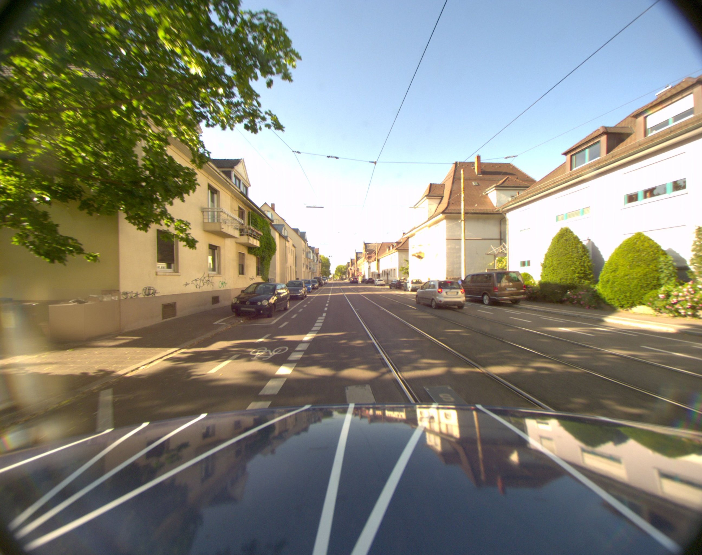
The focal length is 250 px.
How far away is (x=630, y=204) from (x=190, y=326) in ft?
68.7

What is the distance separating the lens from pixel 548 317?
34.5 ft

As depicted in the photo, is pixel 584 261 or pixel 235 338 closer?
pixel 235 338

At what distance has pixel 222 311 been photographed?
12470mm

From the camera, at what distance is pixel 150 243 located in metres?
8.41

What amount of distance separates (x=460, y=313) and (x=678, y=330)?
6218 mm

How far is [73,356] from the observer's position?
5.58m

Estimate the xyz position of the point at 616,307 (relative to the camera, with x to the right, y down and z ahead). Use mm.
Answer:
(11209, 1156, 10450)

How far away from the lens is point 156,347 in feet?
21.2

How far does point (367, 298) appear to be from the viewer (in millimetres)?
19234

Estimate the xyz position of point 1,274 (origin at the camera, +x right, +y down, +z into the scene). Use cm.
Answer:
(-983, -17, 691)

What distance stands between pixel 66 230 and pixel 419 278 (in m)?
33.0

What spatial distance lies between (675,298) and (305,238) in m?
50.0

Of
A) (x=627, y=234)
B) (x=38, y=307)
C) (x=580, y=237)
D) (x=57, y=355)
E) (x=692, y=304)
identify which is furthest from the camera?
(x=580, y=237)

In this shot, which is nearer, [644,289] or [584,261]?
[644,289]

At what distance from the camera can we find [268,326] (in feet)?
30.4

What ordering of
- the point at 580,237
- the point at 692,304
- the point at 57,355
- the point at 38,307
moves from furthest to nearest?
the point at 580,237
the point at 692,304
the point at 38,307
the point at 57,355

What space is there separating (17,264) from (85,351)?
150 inches

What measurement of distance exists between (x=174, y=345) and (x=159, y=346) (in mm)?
323

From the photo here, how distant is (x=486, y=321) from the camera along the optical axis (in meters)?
9.18

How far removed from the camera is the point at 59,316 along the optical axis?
22.9 feet

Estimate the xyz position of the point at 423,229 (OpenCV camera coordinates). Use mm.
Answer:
(9585, -6864, 33261)

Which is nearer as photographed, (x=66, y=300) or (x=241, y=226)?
(x=66, y=300)
